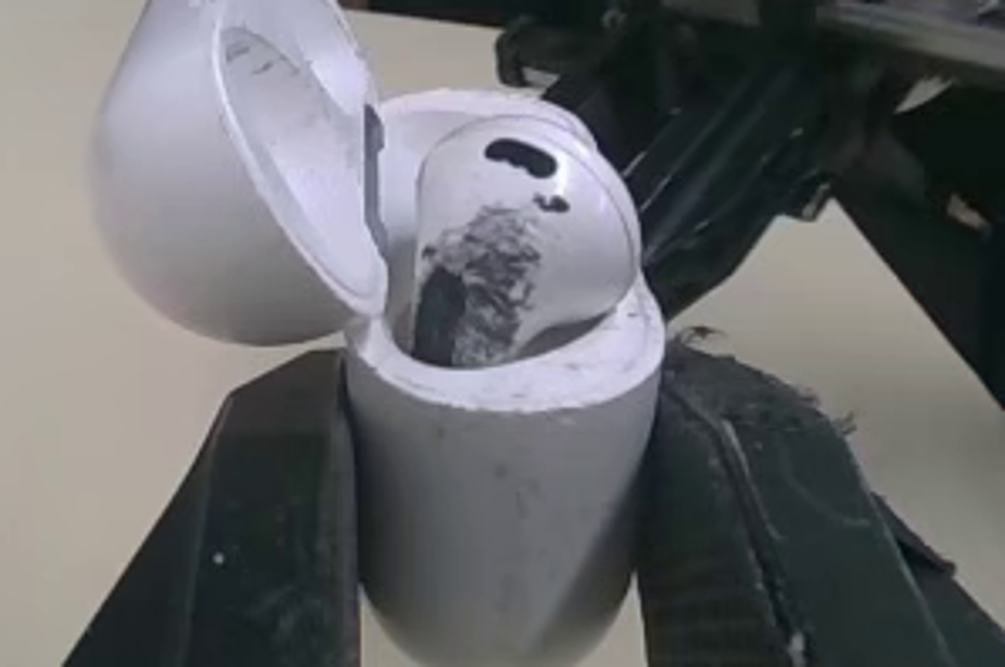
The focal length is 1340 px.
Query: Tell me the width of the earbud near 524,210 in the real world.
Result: 1.4 centimetres
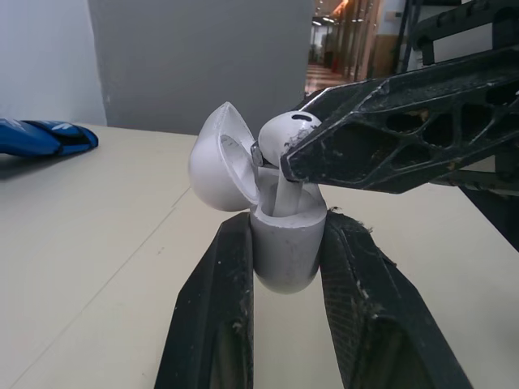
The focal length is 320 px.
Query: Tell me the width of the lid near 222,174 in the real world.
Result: 1.7 centimetres
